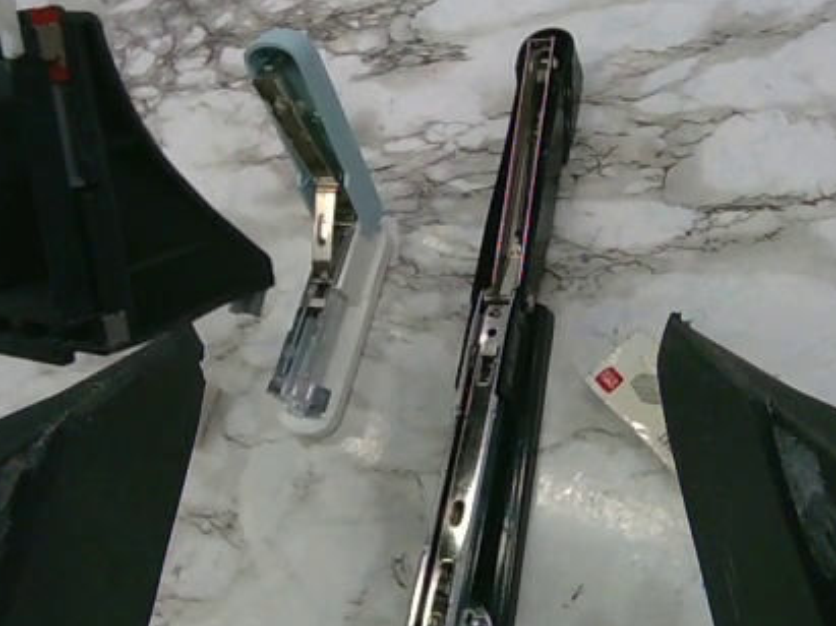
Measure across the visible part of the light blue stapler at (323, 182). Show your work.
Real size: about 16.3 cm
Endpoints: (314, 45), (339, 420)
Apparent size = sqrt((339 - 314)^2 + (420 - 45)^2) = 376 px
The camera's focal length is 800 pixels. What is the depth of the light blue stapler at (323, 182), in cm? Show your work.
Depth = focal length * real size / apparent size = 800 * 16.3 / 376 = 34.7 cm
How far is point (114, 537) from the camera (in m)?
0.111
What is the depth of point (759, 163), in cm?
34.0
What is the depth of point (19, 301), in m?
0.225
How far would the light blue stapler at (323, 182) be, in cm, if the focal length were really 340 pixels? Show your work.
Depth = focal length * real size / apparent size = 340 * 16.3 / 376 = 14.7 cm
